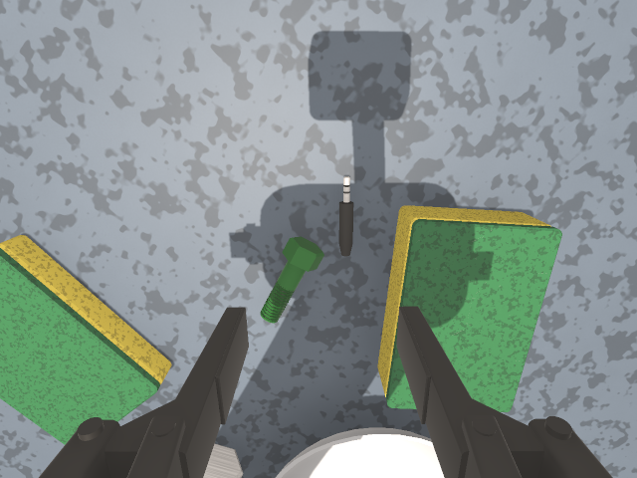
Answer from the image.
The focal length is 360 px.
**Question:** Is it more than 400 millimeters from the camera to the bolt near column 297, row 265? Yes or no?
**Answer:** No

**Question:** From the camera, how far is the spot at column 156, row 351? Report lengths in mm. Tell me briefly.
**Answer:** Approximately 227 millimeters.

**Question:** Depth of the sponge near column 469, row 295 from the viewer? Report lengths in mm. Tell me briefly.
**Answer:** Its depth is about 182 millimeters.

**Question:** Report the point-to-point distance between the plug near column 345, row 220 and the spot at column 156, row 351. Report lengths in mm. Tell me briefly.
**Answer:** About 144 millimeters apart.

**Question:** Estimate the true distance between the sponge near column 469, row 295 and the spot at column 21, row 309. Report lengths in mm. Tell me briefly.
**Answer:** Best guess: 232 millimeters.

